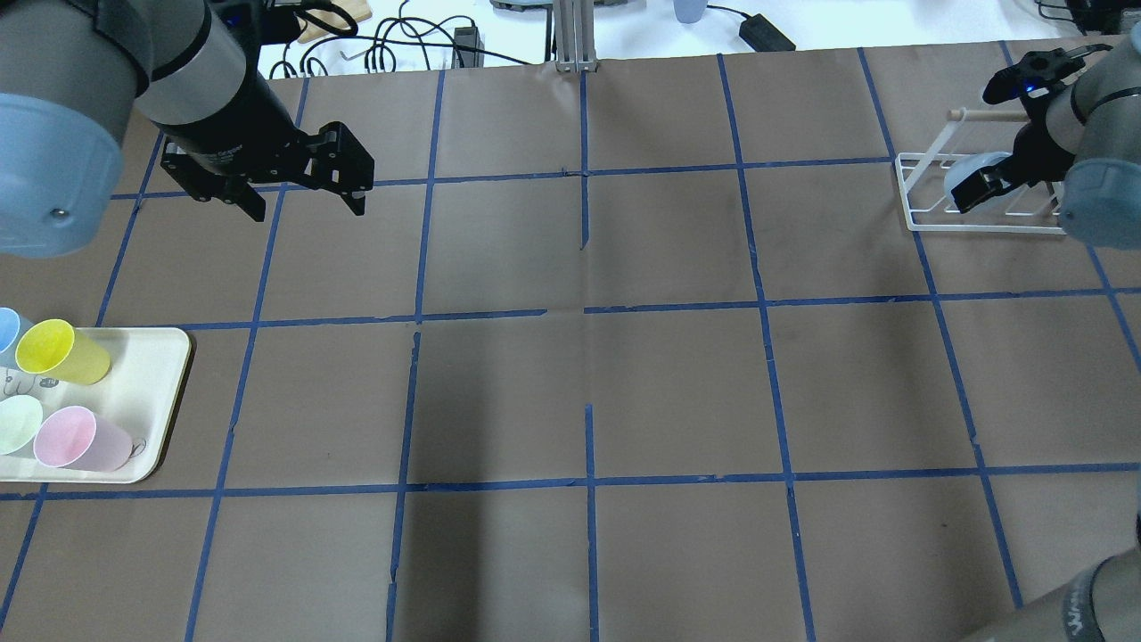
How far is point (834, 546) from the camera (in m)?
0.740
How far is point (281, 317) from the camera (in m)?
0.905
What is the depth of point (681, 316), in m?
0.872
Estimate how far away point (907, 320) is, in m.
0.854
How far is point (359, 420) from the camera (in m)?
0.835
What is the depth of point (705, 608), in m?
0.716
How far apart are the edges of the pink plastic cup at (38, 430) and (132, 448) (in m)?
0.102
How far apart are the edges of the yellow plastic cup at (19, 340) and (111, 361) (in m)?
0.104
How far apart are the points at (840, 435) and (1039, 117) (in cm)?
41.2
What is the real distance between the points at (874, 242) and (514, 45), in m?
0.764
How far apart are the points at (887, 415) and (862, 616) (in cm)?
24.4
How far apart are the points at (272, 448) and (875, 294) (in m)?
0.847
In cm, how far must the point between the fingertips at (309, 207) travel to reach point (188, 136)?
16.3
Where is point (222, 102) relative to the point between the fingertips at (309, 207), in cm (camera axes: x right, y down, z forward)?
1.9, -3.3, -17.4
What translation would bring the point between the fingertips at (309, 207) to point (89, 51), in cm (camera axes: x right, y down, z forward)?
2.3, -1.7, -28.6
